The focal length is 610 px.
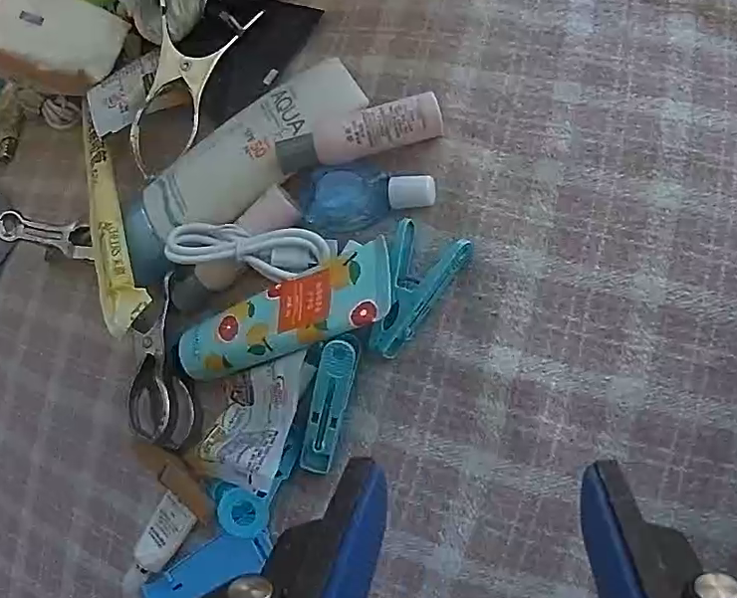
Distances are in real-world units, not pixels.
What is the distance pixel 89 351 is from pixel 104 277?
0.08m

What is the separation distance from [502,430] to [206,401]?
136mm

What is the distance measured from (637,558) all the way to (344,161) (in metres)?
0.21

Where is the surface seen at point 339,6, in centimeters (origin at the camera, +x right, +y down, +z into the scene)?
(-2.1, -15.9, 31.0)

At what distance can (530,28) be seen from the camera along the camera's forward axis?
0.858 feet

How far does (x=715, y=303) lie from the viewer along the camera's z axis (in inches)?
7.90

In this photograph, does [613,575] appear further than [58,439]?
No

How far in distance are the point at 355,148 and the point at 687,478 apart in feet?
0.60

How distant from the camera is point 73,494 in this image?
298mm

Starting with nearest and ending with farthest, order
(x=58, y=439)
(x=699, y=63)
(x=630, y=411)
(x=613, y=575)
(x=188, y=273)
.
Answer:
(x=613, y=575) < (x=630, y=411) < (x=699, y=63) < (x=188, y=273) < (x=58, y=439)

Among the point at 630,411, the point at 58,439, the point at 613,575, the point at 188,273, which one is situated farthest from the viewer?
the point at 58,439

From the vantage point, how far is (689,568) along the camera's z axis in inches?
3.03

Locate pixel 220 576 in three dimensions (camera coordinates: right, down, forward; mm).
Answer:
(-69, 120, 246)

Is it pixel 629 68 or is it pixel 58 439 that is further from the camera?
pixel 58 439

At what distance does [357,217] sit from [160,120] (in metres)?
0.16

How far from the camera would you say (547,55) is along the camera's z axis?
10.00 inches

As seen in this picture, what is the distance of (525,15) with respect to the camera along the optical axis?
264mm

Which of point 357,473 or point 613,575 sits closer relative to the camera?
point 613,575

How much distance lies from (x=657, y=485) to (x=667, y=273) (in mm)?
80

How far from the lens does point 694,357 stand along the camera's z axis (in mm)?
199

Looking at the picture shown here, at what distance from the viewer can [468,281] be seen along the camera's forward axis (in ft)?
0.79

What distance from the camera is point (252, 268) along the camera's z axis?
281 mm

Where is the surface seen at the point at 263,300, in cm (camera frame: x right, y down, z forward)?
(-4.3, 0.1, 25.0)
